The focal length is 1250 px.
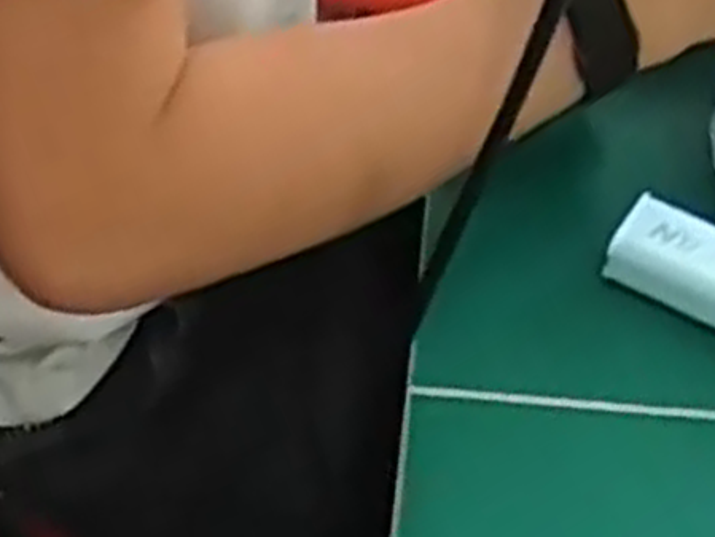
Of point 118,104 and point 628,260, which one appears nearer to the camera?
point 118,104

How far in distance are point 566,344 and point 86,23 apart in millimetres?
219

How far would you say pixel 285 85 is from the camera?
43.6 centimetres

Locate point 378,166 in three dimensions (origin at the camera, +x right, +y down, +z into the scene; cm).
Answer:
(0.8, -3.8, 46.8)

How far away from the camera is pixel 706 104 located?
0.565m

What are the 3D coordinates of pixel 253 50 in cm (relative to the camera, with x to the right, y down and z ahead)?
(-3.5, -7.4, 43.1)

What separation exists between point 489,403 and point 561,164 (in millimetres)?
143

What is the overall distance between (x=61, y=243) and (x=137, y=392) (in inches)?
7.50

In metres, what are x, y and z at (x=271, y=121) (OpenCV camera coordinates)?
(-0.030, -0.051, 0.440)

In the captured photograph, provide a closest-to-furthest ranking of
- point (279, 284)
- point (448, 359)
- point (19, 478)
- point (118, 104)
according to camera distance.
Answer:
1. point (118, 104)
2. point (448, 359)
3. point (279, 284)
4. point (19, 478)

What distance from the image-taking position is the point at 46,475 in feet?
2.061

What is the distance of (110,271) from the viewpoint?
0.451m

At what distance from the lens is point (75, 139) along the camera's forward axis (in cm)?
40.8

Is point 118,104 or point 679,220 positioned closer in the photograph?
point 118,104

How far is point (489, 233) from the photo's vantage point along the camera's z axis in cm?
53.1

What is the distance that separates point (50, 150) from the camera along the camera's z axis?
40.7cm

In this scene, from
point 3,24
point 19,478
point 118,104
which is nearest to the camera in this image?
point 3,24

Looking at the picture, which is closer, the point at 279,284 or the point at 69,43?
the point at 69,43

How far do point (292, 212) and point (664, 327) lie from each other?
0.155 meters

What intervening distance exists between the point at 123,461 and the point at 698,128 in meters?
0.316

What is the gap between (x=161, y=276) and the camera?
0.460 metres

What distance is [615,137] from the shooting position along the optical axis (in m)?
0.564

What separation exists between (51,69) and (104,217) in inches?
2.57
